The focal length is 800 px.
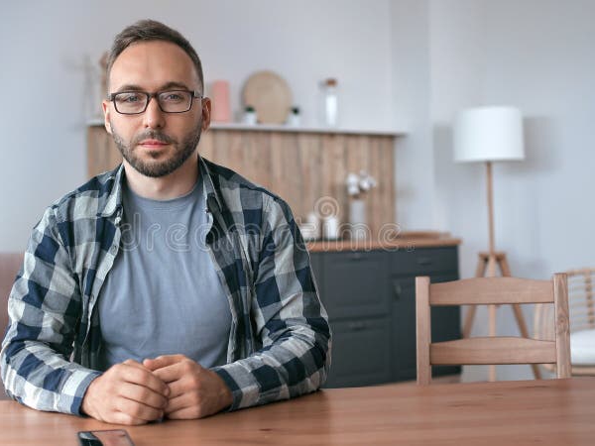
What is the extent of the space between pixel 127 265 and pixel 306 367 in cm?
40

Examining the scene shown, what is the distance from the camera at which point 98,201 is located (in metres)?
1.56

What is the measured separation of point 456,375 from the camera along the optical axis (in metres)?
4.91

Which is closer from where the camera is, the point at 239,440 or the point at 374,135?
the point at 239,440

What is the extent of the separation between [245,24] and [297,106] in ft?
1.93

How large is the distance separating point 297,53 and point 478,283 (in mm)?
3310

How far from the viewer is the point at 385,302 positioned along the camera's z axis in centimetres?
453

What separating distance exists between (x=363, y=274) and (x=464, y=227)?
0.90 m

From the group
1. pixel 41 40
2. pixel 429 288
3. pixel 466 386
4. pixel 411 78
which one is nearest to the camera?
pixel 466 386

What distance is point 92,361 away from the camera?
1515 millimetres

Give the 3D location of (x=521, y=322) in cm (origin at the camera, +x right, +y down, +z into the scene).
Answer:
(122, 55, 442)

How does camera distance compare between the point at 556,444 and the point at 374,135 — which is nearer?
the point at 556,444

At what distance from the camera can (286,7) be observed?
4876mm

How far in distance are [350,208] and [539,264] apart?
116 centimetres

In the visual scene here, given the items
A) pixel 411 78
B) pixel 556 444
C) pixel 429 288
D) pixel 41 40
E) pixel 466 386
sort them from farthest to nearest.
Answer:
pixel 411 78 → pixel 41 40 → pixel 429 288 → pixel 466 386 → pixel 556 444

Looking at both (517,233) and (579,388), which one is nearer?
(579,388)

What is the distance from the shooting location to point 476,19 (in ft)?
16.6

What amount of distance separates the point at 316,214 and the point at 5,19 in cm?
209

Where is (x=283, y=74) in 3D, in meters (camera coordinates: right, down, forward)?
(-0.09, -0.90, 4.85)

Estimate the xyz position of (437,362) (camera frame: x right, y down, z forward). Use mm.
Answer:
(310, 309, 1777)

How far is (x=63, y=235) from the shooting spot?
1492 mm

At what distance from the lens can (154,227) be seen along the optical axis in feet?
5.12

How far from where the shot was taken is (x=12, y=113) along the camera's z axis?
4018 millimetres
